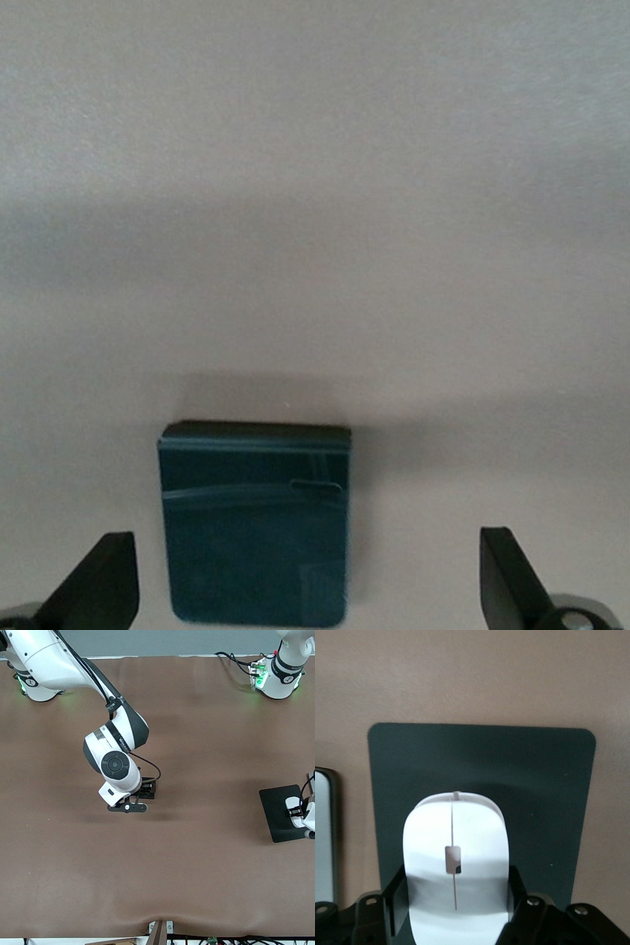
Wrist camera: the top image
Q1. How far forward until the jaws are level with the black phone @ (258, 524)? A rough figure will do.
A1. 2 in or so.

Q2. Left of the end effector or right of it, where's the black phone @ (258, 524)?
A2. That's left.

